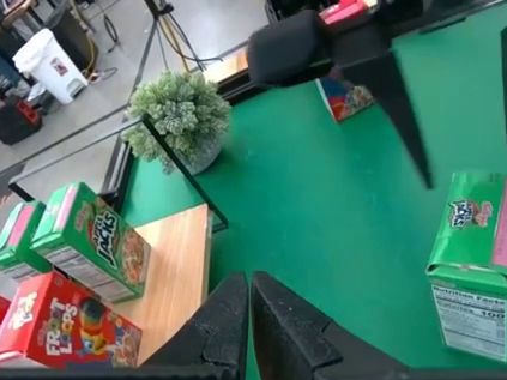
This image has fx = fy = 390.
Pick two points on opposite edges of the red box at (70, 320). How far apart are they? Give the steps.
Real size ≈ 11.0 cm
Opposite edges: (6, 319), (128, 321)
Size in the image = sqrt((128 - 6)^2 + (321 - 319)^2) = 122 px
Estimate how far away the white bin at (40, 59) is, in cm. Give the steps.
Real size ≈ 35.2 cm
Opposite edges: (39, 81), (66, 54)
Size in the image = sqrt((66 - 39)^2 + (81 - 54)^2) = 38 px
Depth = focal length * real size / size in the image = 390 * 35.2 / 38 = 361.3 cm
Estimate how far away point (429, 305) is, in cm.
31.2
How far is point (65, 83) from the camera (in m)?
3.634
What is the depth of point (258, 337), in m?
0.090
